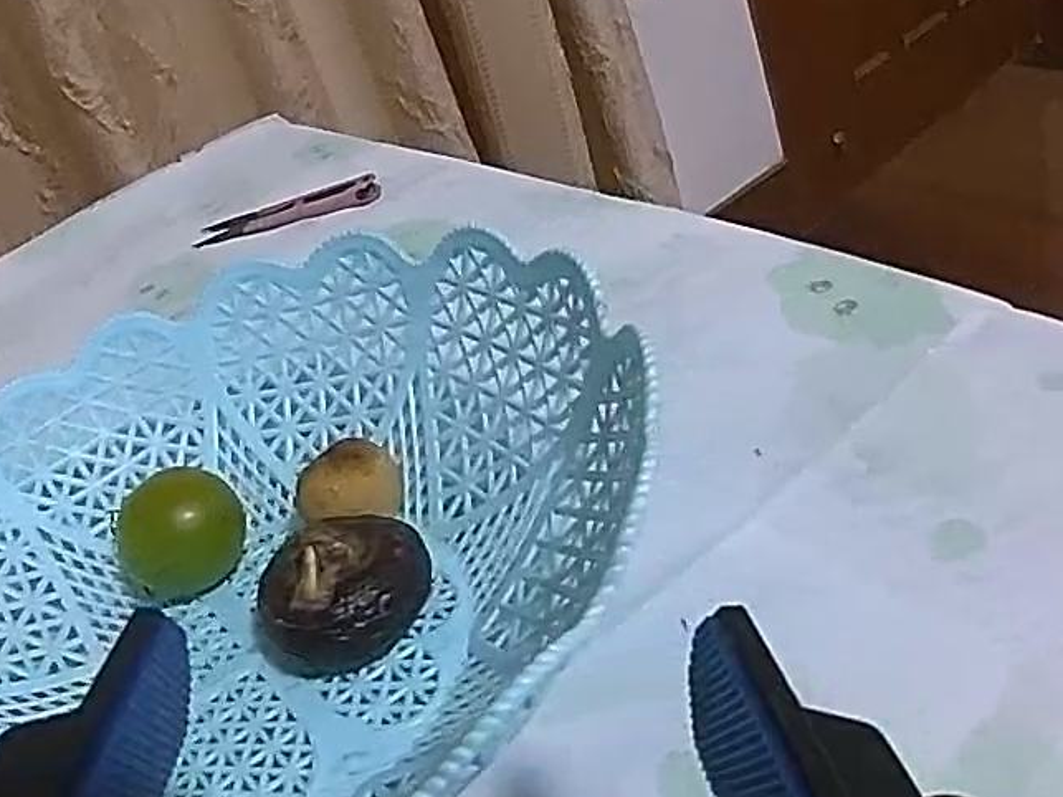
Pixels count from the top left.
breadth of the dark round fruit at (344, 584): 1.6 inches.
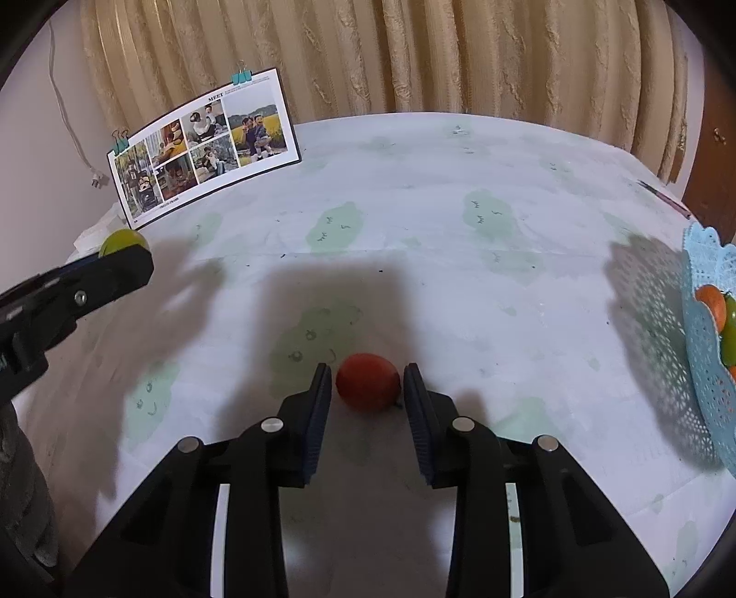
breadth of the red tomato: 1.0 inches.
